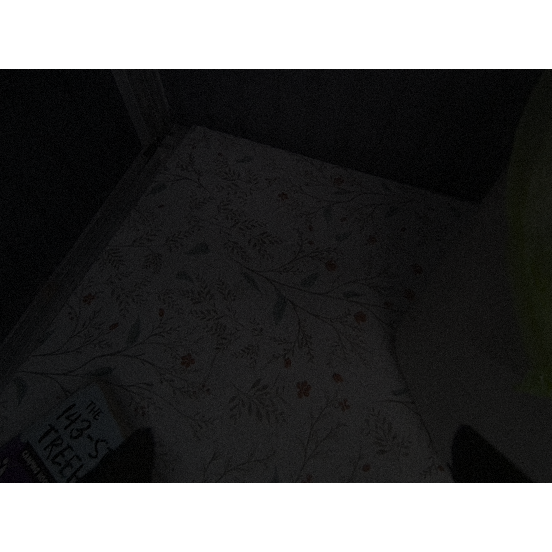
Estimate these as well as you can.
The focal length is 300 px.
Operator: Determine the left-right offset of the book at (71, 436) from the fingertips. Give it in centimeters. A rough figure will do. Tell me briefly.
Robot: About 20cm left.
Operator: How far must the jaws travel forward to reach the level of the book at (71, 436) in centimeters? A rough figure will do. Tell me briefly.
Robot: Estimated 12cm.
